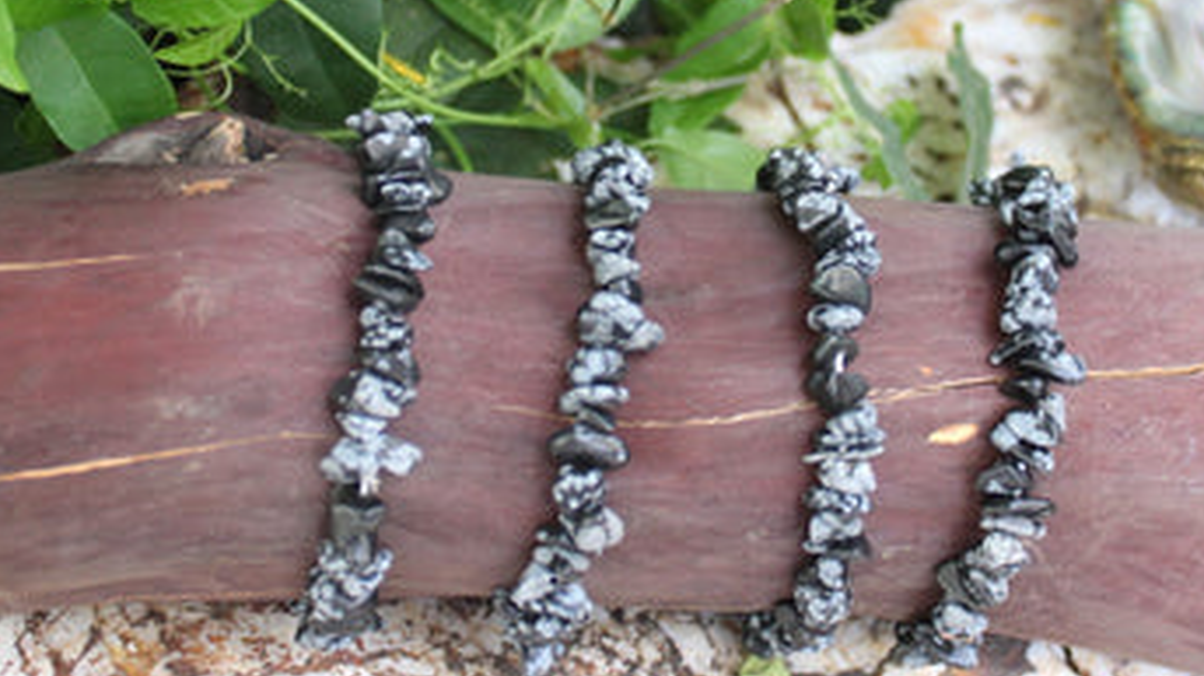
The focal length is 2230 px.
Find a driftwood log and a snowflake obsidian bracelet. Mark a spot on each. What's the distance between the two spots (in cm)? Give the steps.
Driftwood log: pixel (232, 341), depth ~ 28.4 cm
Snowflake obsidian bracelet: pixel (589, 411), depth ~ 29.1 cm
Gap in the image plane ~ 4.6 cm
Depth gap = 29.1 - 28.4 = 0.7 cm
Straight-line distance = sqrt(gap in the image plane**2 + depth gap**2) = sqrt(4.6**2 + 0.7**2) = 4.7 cm
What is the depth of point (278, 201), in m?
0.291
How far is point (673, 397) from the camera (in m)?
0.297
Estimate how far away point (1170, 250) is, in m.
0.316
